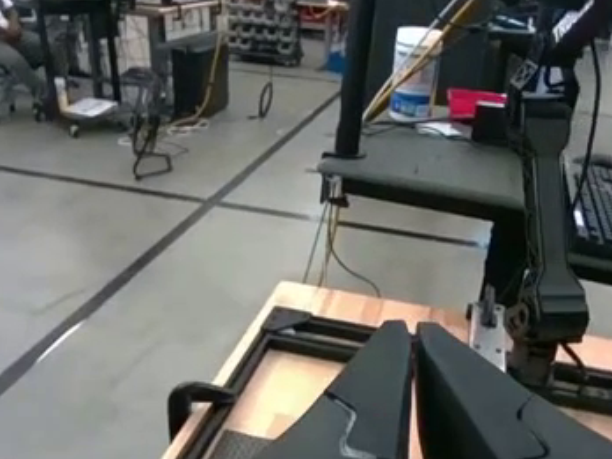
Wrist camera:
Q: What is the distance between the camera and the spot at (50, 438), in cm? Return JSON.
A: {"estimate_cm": 175.1}
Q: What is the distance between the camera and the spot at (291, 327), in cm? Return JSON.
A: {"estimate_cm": 83.7}
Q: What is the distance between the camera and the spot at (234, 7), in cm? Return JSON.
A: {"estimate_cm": 543.7}
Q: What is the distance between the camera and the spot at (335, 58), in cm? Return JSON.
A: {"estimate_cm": 593.1}
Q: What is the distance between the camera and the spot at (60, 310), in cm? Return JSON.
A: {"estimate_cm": 235.4}
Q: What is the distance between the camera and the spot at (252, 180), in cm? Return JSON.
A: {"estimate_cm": 361.2}
